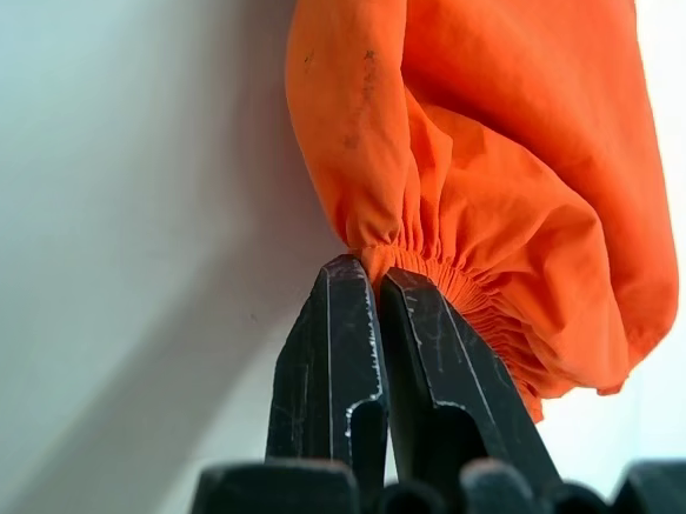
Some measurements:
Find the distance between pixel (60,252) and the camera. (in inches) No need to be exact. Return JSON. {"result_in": 4}
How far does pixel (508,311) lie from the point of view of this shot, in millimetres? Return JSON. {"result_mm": 121}
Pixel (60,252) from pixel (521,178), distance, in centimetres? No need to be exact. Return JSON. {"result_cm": 11}
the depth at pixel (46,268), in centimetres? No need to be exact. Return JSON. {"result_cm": 10}
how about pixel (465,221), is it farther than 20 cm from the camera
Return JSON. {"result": false}
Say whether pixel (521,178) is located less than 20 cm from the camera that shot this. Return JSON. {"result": true}
